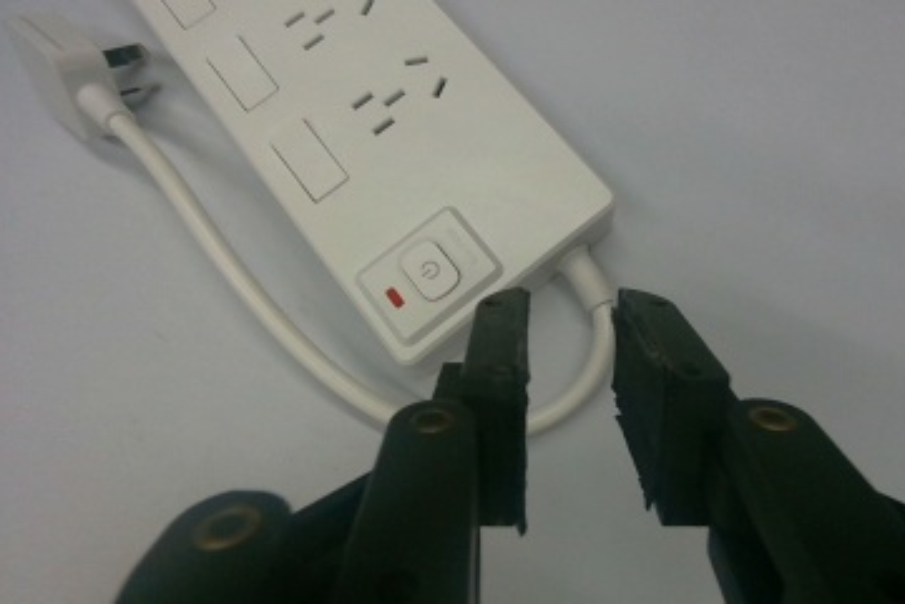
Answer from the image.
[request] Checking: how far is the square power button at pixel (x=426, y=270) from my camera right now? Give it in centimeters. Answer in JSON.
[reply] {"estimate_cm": 16.7}
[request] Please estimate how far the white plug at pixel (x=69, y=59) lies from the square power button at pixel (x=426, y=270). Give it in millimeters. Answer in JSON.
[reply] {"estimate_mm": 144}
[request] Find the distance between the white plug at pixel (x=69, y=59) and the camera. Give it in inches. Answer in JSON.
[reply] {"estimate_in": 7.2}
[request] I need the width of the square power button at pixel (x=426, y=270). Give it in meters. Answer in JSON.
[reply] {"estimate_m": 0.013}
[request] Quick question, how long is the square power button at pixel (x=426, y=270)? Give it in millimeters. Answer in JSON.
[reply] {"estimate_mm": 19}
